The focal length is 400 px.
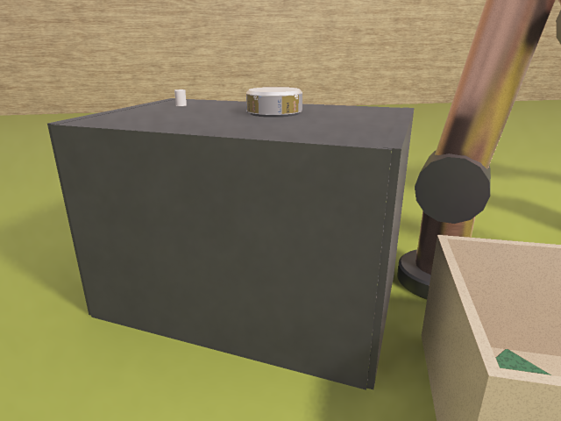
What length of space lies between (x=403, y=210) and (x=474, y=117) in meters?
0.509

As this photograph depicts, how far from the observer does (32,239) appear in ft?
3.022

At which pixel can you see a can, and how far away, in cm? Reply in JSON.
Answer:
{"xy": [274, 102], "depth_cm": 57.4}

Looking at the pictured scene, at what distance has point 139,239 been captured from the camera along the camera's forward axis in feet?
1.834

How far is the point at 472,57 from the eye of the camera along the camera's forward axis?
0.592 m

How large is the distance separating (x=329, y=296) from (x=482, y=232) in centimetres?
63.0

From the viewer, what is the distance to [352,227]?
17.54 inches

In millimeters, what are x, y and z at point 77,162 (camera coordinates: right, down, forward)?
(-278, -65, 546)

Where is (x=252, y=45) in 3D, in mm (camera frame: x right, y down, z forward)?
(-187, -1114, 2715)

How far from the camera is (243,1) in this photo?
260.8 centimetres

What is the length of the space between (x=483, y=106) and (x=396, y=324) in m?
0.354

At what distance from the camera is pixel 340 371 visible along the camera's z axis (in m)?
0.524

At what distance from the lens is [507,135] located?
6.490ft

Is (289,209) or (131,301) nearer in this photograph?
(289,209)

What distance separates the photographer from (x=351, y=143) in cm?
42.7

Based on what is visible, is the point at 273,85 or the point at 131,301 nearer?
the point at 131,301

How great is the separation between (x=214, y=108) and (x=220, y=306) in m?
0.327
